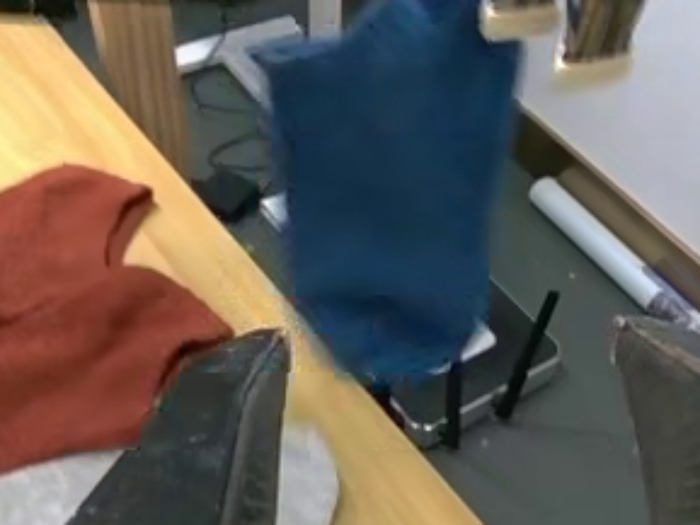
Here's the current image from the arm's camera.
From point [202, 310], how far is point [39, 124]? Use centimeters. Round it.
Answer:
20 cm.
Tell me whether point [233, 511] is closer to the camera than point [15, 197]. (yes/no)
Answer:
Yes.
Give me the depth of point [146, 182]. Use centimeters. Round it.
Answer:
53 cm.
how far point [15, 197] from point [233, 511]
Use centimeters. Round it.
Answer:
47 cm.
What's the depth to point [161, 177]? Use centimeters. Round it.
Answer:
53 cm.
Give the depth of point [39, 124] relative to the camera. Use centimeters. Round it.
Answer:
57 cm.
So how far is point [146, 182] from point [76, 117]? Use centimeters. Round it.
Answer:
8 cm.
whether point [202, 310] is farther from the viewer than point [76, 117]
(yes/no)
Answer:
No.
